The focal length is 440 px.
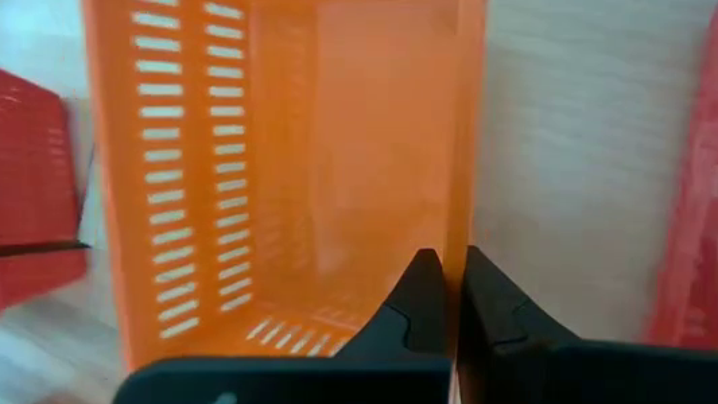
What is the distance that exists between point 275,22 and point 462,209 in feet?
0.412

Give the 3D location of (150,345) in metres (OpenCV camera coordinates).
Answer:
(-0.069, 0.048, 0.152)

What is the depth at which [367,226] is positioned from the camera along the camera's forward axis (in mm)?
178

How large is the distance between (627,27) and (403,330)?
0.510ft

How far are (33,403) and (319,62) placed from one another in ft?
1.074

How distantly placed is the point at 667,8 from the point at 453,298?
5.65 inches

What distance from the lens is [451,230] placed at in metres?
0.089

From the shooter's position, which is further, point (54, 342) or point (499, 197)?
point (54, 342)

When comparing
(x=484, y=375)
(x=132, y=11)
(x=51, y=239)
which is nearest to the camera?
(x=484, y=375)

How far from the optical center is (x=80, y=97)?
12.14 inches

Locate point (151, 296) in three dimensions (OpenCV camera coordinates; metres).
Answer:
(-0.068, 0.031, 0.151)

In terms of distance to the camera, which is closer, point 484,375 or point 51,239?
point 484,375

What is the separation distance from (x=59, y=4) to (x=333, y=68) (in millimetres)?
260

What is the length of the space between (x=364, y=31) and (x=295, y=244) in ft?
0.298

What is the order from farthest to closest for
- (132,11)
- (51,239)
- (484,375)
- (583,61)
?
(51,239), (583,61), (132,11), (484,375)

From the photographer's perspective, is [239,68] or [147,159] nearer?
[147,159]

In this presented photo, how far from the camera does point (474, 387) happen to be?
7.2 cm

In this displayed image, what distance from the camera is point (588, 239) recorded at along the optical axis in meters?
0.161

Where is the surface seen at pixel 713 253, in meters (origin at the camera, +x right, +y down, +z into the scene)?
(0.126, 0.019, 0.144)

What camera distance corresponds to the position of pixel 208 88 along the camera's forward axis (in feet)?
0.534

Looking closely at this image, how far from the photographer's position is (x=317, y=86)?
6.96 inches

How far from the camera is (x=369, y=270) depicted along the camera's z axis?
7.05 inches

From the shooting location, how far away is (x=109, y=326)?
0.299m
